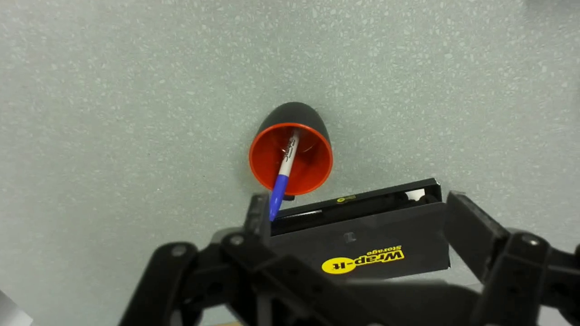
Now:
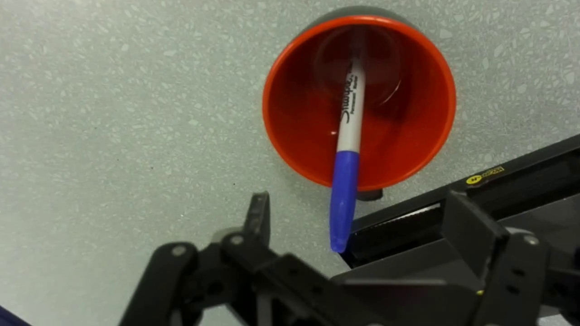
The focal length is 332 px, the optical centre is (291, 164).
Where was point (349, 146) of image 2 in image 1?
[284, 172]
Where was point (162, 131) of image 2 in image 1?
[167, 133]
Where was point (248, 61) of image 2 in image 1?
[236, 110]
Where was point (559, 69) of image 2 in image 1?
[385, 155]
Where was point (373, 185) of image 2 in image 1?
[290, 193]
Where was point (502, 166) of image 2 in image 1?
[355, 195]
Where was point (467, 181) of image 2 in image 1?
[338, 200]
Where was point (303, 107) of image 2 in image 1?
[265, 147]
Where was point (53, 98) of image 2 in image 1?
[94, 95]
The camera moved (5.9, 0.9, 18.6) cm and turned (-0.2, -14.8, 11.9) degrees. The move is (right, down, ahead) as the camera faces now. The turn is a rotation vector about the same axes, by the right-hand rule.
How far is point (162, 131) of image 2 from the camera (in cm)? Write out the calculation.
In image 1: (167, 133)
Lens distortion: small
With the camera's turn undone = (167, 133) rotated by (0.2, 14.8, -11.9) degrees = (254, 150)
Disparity in x = 254 − 162 = 92 px
Pixels from centre = 254 − 291 = -37 px
Depth = (focal length × move right − pixels from centre × move ahead) ÷ disparity = (332 × 5.9 − (-37) × 18.6) ÷ 92 = (1958.8 − (-688.2)) ÷ 92 = 2647 ÷ 92 = 28.8 cm
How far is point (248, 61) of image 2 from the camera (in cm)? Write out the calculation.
In image 1: (236, 110)
Lens distortion: small
With the camera's turn undone = (236, 110) rotated by (0.2, 14.8, -11.9) degrees = (312, 113)
Disparity in x = 312 − 248 = 64 px
Pixels from centre = 312 − 291 = 21 px
Depth = (focal length × move right − pixels from centre × move ahead) ÷ disparity = (332 × 5.9 − 21 × 18.6) ÷ 64 = (1958.8 − 390.6) ÷ 64 = 1568.2 ÷ 64 = 24.5 cm
